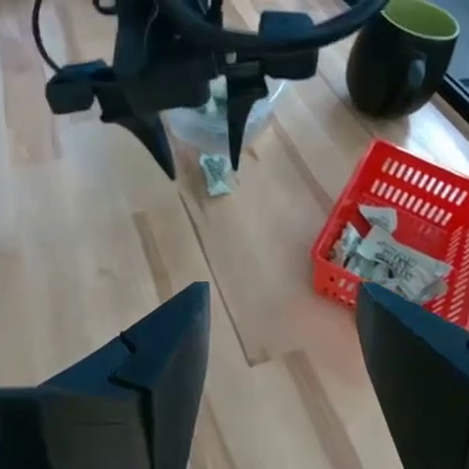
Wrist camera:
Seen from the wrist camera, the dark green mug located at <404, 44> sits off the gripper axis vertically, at 8.1 cm up.
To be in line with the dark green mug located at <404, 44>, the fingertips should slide 13.4 cm right.
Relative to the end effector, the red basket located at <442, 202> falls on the right.
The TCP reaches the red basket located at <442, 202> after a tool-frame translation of 15.8 cm right, 5.3 cm down and 26.8 cm forward.
